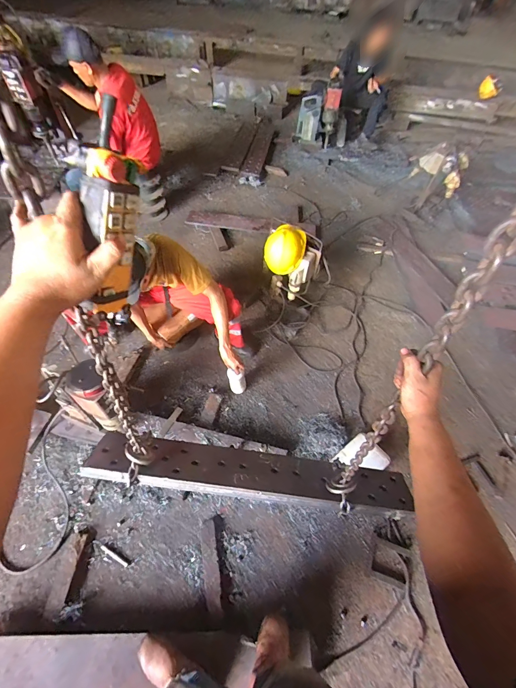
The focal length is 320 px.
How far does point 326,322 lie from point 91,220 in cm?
196.6

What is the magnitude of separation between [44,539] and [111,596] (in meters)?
0.40

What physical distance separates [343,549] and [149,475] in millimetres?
997

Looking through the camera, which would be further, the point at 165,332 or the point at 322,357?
the point at 322,357

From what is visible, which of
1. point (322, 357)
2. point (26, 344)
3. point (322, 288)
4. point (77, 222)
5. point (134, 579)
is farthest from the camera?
point (322, 288)

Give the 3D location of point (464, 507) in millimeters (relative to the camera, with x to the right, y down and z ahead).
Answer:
(264, 209, 412)

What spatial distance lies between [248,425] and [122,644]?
1.00m

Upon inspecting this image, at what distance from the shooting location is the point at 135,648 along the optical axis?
122.0 centimetres

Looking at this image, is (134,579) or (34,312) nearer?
(34,312)

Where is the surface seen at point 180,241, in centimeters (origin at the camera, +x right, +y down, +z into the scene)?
(-61.8, -82.2, 259.6)

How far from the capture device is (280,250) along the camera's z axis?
1772 mm

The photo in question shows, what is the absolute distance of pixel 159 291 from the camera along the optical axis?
174.2 cm

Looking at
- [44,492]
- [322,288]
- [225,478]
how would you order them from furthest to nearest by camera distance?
[322,288]
[44,492]
[225,478]

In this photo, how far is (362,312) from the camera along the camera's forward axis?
2.39m

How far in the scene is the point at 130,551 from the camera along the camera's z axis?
57.63 inches

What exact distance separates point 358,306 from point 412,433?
202.8 centimetres

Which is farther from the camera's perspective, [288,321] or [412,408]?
[288,321]

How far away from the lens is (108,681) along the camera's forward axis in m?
1.18

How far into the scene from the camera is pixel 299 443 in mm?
1729

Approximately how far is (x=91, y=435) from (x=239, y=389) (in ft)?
2.60

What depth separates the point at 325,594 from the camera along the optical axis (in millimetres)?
1418

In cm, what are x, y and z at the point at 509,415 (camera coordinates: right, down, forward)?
(153.4, 43.6, 196.0)

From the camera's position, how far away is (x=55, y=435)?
1682 mm
